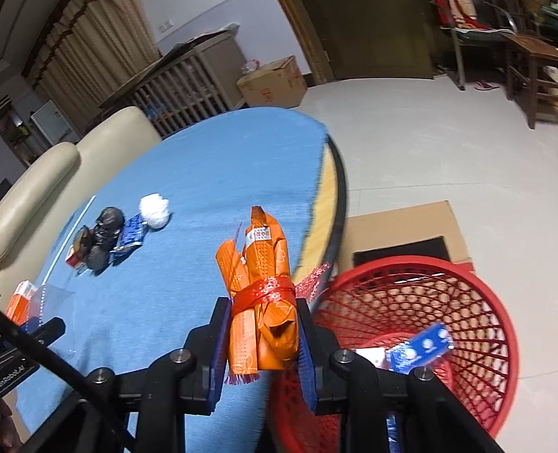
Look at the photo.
The surface at 191,121 is at a depth of 220.5 centimeters.
From where the picture was taken, the surface at 119,63 is about 236.2 centimeters away.
The vector from the surface at 239,438 to the surface at 232,281 has a length of 14.8 centimeters.
